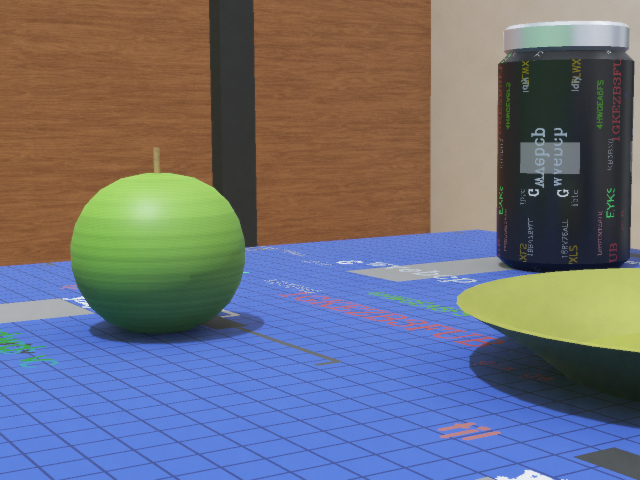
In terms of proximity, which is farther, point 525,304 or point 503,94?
point 503,94

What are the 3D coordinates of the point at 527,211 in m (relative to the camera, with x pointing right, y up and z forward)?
(0.112, 0.015, 0.581)

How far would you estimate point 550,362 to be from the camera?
337 millimetres

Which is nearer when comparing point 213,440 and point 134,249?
point 213,440

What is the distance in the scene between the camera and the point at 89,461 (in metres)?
0.265

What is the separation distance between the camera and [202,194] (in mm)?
411

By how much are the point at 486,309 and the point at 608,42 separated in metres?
0.257

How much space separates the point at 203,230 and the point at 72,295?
147 mm

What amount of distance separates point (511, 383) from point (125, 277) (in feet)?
0.480

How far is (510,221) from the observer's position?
59.1cm

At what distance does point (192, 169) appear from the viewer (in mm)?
4044

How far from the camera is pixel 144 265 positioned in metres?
0.393

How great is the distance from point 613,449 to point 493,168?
4343 mm

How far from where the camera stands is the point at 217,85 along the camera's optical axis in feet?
6.090

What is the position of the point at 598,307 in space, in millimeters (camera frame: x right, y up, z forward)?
(106, -26, 409)

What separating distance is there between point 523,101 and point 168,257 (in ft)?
0.849

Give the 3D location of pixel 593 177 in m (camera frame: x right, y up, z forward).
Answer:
(0.145, 0.033, 0.569)

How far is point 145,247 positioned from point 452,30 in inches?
174.05

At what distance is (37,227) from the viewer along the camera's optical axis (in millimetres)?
3670

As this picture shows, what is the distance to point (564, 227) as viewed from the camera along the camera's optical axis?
572 mm

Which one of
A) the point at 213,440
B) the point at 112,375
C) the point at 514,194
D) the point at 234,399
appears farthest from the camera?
the point at 514,194

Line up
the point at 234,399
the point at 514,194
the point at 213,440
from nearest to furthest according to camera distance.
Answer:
the point at 213,440, the point at 234,399, the point at 514,194

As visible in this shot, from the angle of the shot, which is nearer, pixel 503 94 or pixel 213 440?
pixel 213 440
